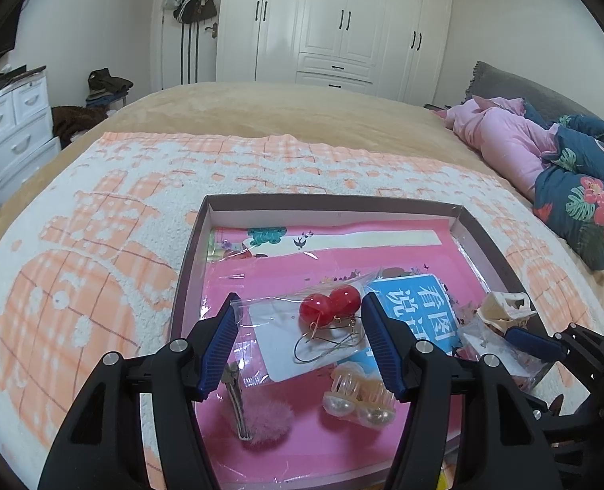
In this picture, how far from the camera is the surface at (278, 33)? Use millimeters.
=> 1654mm
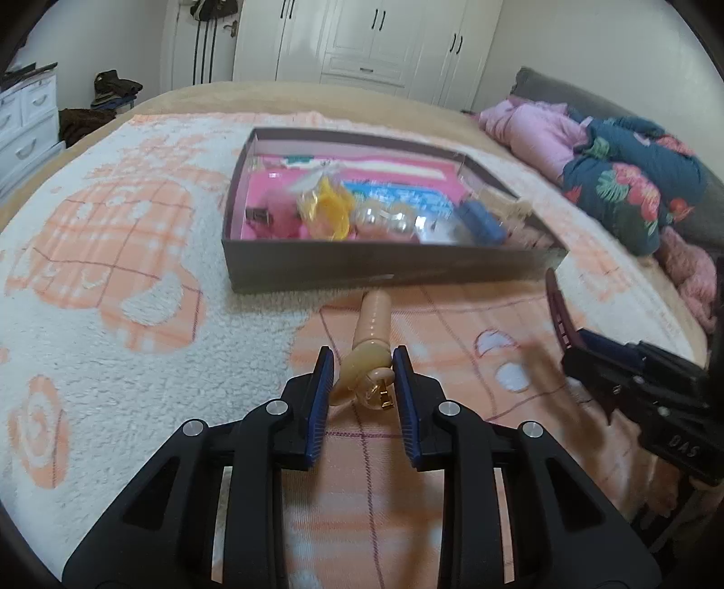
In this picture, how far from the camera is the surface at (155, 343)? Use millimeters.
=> 114mm
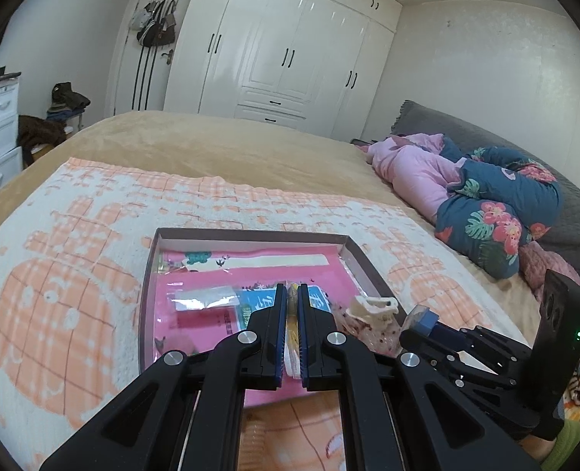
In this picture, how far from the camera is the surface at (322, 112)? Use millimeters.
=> 2468mm
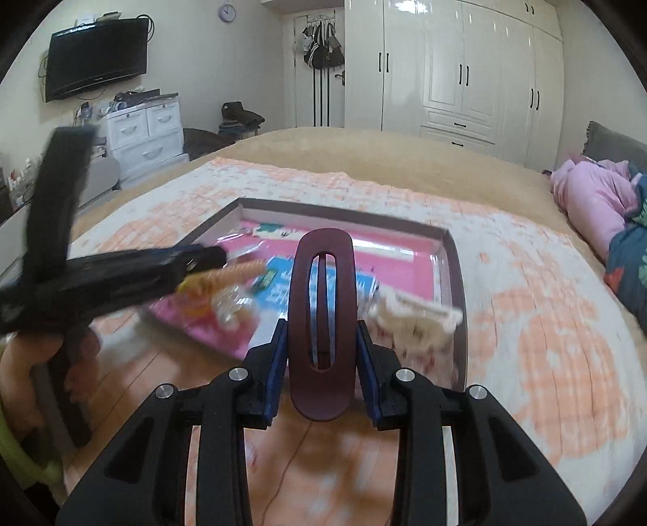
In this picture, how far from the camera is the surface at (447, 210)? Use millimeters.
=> 416mm
